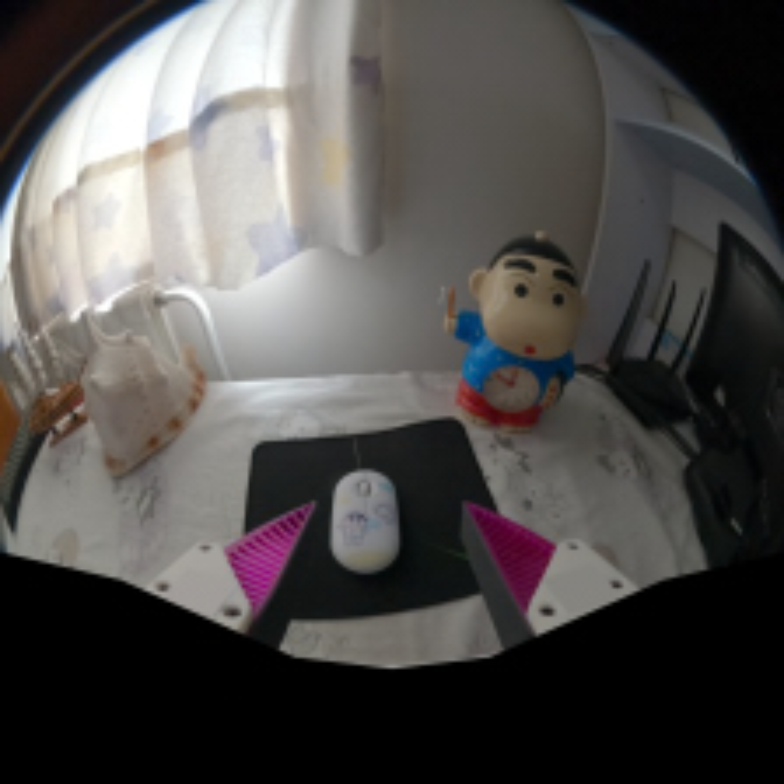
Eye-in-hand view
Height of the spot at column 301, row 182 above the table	0.25 metres
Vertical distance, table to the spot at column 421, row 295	0.02 metres
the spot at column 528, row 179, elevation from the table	0.29 metres
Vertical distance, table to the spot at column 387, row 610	0.00 metres
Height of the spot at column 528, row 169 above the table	0.31 metres
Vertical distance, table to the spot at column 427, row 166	0.28 metres
